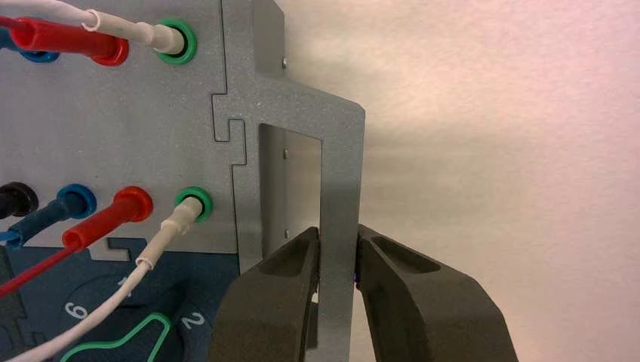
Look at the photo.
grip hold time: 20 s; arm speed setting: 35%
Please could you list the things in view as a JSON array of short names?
["grey panel", "grey handle", "dark gripper fingers", "red plugs", "white plugs", "blue plugs", "black plug", "green-ringed sockets", "cables", "pale surface"]
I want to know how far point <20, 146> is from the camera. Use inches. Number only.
5.0
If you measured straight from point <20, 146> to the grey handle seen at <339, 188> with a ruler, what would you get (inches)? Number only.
5.1
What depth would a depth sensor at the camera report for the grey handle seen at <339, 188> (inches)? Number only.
4.0
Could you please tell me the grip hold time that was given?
The grip hold time is 20 s.
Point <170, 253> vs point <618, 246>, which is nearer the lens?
point <170, 253>
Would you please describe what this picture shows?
A robot gripper's dark fingers are closed around the grey handle of a panel with coloured cables plugged into it, beside a plain pale surface.
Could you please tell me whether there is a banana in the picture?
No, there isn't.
